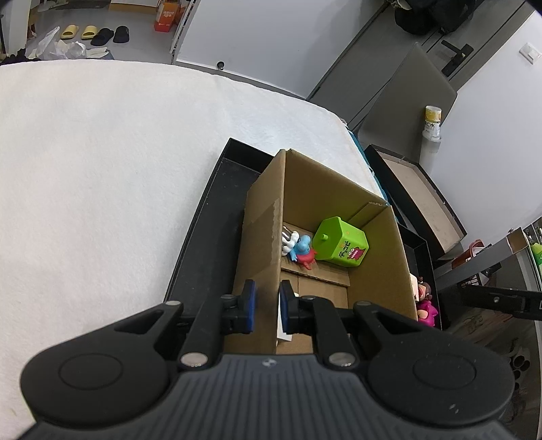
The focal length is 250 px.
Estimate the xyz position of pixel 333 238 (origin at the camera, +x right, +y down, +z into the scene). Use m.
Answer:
(0.075, 0.014, 0.284)

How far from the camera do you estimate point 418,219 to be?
1.760 feet

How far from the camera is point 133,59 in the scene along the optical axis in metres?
1.085

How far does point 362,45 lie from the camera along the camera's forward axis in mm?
1152

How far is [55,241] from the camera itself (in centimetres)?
17.8

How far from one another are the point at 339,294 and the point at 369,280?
0.041 metres

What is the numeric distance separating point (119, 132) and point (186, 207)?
14.8cm

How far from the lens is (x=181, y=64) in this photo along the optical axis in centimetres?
117.8

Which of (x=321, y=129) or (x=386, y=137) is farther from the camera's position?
(x=386, y=137)

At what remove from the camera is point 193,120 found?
35.4 cm

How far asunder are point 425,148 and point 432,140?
2.02 inches

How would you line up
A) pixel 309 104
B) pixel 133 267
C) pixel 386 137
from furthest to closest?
pixel 386 137 → pixel 309 104 → pixel 133 267

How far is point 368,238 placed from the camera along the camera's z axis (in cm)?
30.4

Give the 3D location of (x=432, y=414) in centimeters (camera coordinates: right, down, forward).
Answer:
(3.5, 4.0, 3.4)

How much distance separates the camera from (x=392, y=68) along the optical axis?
0.996 meters

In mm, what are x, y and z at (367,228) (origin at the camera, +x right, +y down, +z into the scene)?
(127, 2, 311)

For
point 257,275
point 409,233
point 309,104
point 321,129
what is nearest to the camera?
point 257,275

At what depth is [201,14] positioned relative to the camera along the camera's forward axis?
0.938m

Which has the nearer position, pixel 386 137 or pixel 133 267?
pixel 133 267

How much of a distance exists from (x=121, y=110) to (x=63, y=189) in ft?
0.527

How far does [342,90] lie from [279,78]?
410 millimetres

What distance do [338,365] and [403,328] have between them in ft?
0.088

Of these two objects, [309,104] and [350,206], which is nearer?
[350,206]
